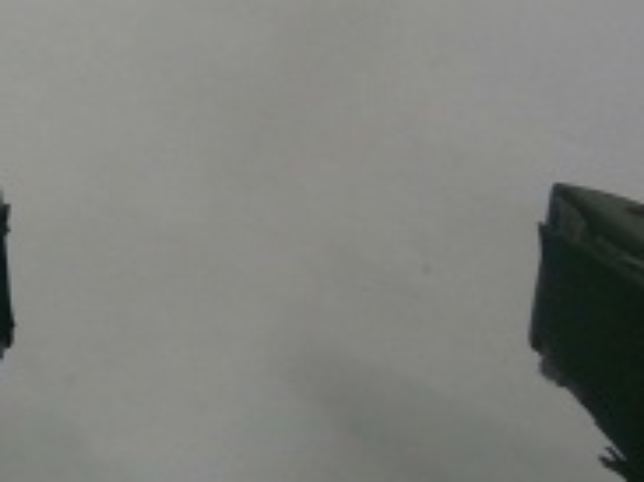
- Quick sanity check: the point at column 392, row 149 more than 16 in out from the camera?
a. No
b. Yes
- a. No
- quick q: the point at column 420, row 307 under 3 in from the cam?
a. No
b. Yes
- a. No
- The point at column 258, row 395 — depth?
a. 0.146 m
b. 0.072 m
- a. 0.146 m
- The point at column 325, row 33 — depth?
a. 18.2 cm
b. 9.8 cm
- a. 18.2 cm
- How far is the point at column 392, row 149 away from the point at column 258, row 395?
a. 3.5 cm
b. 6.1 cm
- b. 6.1 cm
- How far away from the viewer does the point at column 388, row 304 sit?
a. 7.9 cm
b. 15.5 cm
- b. 15.5 cm
